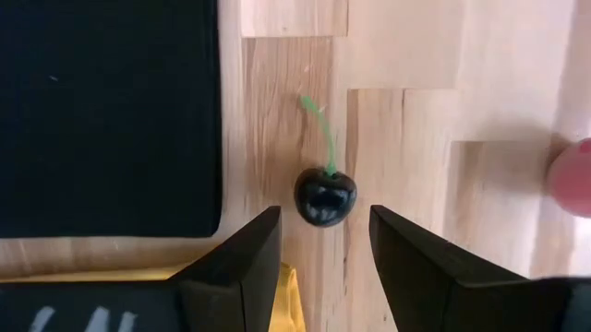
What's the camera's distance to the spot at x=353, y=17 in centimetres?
Roughly 12.1 cm.
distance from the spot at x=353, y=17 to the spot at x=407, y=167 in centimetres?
Roughly 6.8 cm.
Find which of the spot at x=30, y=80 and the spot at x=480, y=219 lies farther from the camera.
The spot at x=480, y=219.
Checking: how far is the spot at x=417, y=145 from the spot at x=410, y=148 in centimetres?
Roughly 0.4 cm.
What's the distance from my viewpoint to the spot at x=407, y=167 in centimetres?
Roughly 13.4 cm.
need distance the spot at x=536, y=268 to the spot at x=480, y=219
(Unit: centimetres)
Roughly 4.0 cm.
